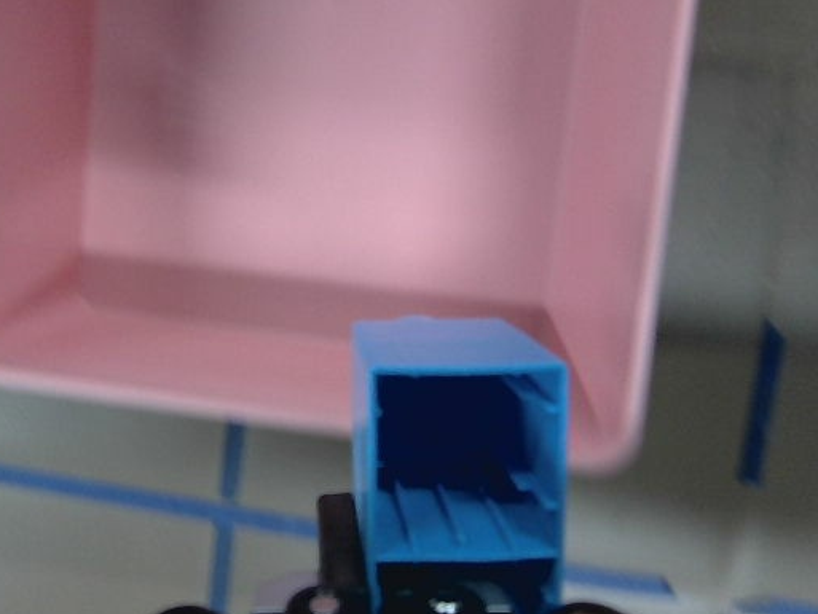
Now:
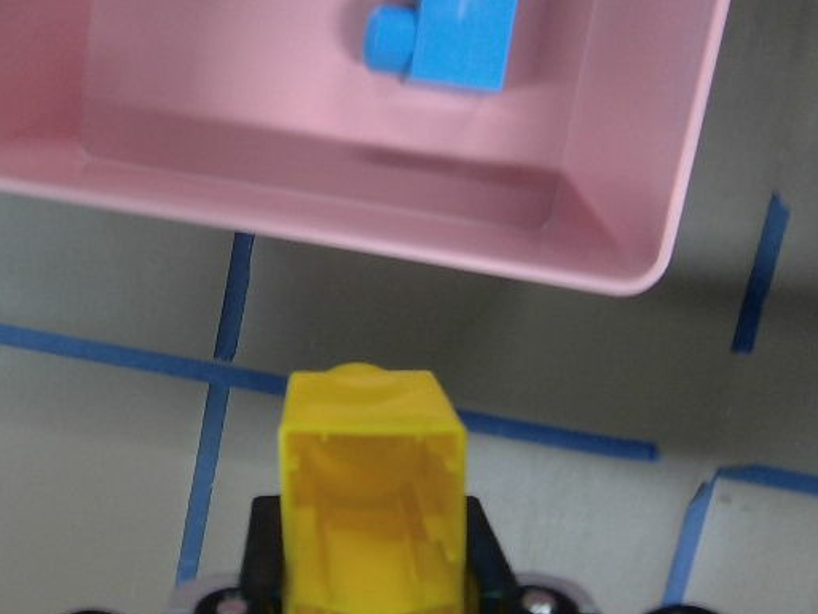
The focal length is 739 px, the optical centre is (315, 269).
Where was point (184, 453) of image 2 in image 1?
[192, 590]
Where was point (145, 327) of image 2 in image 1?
[151, 467]
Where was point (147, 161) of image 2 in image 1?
[148, 310]
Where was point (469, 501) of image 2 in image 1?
on the gripper
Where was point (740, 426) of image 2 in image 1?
[755, 556]
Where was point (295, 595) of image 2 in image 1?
moved
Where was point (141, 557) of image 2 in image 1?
out of view
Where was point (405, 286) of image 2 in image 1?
hidden
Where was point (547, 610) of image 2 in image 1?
on the gripper
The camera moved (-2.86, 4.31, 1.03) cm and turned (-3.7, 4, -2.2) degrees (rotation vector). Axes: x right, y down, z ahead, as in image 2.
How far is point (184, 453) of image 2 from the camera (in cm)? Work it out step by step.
Match in image 1: (192, 590)
Lens distortion: small
With the camera's turn undone = (192, 590) rotated by (3.7, -4, 2.2) degrees = (131, 533)
Shift in y = 533 - 453 = 80 px
Pixels from centre = 533 - 269 = 264 px
Depth = (focal length * move down - pixels from centre * move ahead) / shift = (739 * 4.31 - 264 * 1.03) / 80 = (3185.09 - 271.92) / 80 = 2913.17 / 80 = 36.4 cm
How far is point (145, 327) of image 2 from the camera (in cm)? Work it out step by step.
Match in image 1: (151, 467)
Lens distortion: small
With the camera's turn undone = (151, 467) rotated by (3.7, -4, 2.2) degrees = (92, 412)
Shift in y = 412 - 327 = 85 px
Pixels from centre = 412 - 269 = 143 px
Depth = (focal length * move down - pixels from centre * move ahead) / shift = (739 * 4.31 - 143 * 1.03) / 85 = (3185.09 - 147.29) / 85 = 3037.8 / 85 = 35.7 cm
